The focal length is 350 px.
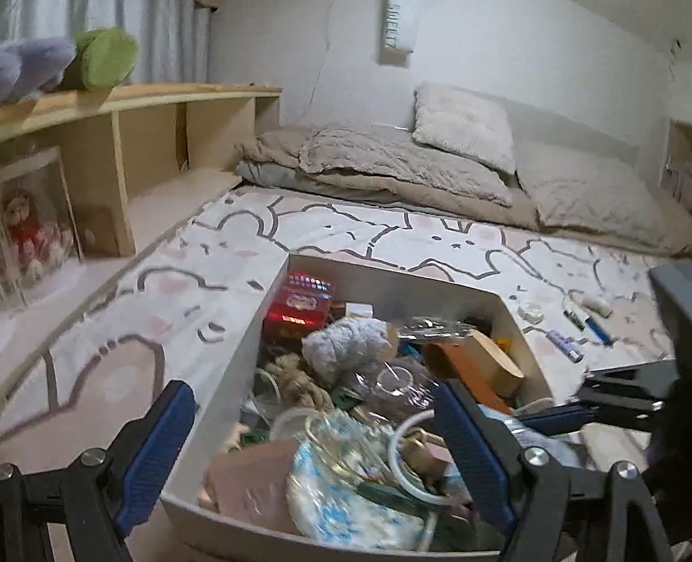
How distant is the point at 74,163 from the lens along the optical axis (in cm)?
40.9

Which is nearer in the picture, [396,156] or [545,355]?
[545,355]

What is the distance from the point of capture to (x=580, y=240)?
978mm

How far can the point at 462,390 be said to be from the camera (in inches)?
4.18

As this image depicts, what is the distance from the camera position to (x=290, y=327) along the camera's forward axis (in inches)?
12.59

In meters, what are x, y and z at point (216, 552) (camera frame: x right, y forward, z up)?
(-0.074, 0.155, -0.164)

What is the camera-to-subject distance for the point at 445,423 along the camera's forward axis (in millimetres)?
105

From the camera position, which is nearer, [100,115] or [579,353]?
[100,115]

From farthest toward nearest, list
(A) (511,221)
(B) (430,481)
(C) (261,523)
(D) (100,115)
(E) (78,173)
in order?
(A) (511,221) → (E) (78,173) → (D) (100,115) → (B) (430,481) → (C) (261,523)

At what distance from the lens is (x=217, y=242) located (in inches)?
25.59

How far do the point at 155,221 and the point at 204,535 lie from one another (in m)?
0.668

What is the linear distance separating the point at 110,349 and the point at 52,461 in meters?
0.162

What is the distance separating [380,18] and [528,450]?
59.18 inches

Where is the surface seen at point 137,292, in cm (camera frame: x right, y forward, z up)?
(-29.8, 44.3, -1.5)

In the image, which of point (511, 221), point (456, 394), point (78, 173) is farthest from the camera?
point (511, 221)

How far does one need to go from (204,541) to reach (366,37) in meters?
1.517

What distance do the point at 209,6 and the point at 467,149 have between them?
116.0cm

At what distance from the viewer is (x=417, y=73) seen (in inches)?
48.08

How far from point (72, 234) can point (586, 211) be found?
1.407 meters

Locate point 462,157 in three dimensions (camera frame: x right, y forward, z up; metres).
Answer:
(0.403, 1.111, 0.420)

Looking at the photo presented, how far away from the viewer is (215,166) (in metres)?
1.100

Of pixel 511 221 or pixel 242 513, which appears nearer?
pixel 242 513

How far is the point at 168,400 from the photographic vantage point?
0.095 metres
